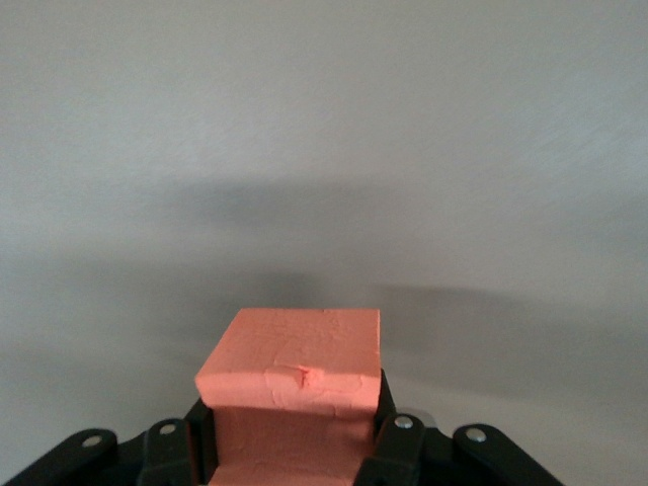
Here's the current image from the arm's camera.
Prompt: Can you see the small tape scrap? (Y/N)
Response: N

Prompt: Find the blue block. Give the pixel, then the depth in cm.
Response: no blue block visible

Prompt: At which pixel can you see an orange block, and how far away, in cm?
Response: (294,390), 13cm

